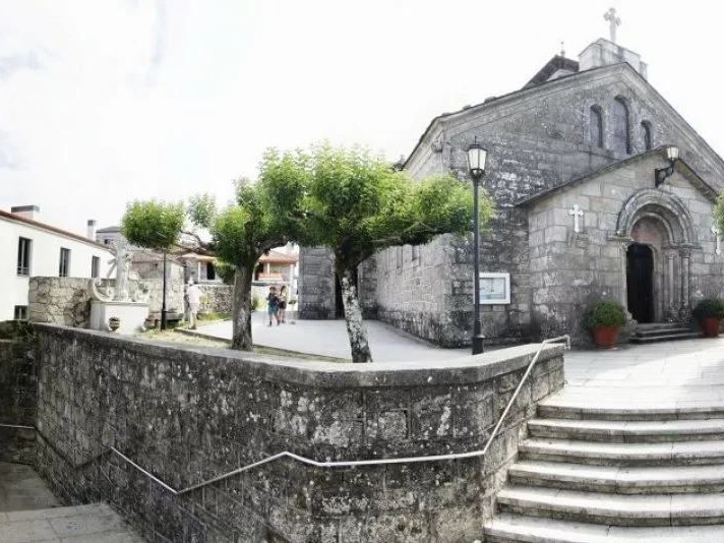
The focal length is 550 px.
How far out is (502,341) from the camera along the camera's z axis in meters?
14.1

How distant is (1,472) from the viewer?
11219 millimetres

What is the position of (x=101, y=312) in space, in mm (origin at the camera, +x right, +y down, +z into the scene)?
(-7340, 1159, 14962)

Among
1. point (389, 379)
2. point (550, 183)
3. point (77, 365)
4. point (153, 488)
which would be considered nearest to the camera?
point (389, 379)

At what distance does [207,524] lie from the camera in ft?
18.9

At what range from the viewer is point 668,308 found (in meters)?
15.2

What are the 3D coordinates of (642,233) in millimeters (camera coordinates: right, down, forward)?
(7553, -1031, 15204)

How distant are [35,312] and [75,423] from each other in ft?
24.5

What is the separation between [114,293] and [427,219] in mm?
10638

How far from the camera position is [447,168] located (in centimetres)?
1408

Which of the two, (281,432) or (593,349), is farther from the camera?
(593,349)

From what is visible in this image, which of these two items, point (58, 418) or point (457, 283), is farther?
point (457, 283)

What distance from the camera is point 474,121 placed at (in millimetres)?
14235

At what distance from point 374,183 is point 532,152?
797 cm

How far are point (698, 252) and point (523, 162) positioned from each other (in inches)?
207

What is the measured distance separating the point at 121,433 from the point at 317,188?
4671mm

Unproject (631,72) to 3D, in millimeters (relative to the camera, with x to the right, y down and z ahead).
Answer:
(7972, -5891, 16636)

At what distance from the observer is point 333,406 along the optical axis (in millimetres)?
4544

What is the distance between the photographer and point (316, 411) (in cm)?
458

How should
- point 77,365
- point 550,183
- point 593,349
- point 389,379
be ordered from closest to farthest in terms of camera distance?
point 389,379 < point 77,365 < point 593,349 < point 550,183

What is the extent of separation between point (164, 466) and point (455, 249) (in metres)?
9.18

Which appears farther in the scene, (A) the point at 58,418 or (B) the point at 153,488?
(A) the point at 58,418

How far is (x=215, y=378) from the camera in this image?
5.73 m
